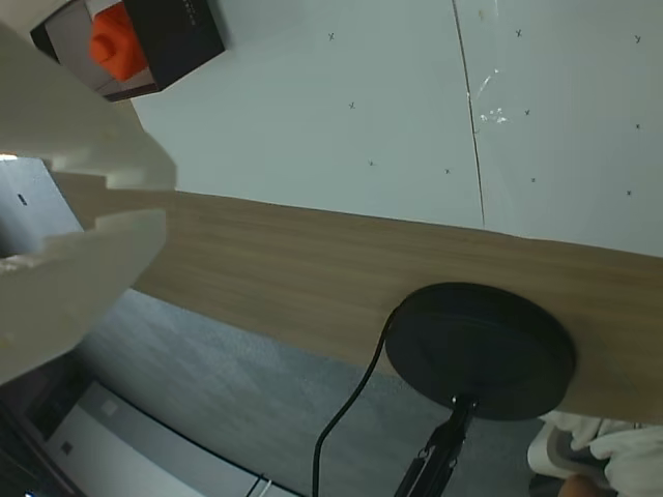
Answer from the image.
The estimated depth of the spot at (x=527, y=308) from the camera is 34.7 cm.
The spot at (x=547, y=314) is at a depth of 34.4 cm.
The distance of the spot at (x=527, y=308) from the spot at (x=547, y=314) is about 1.9 cm.
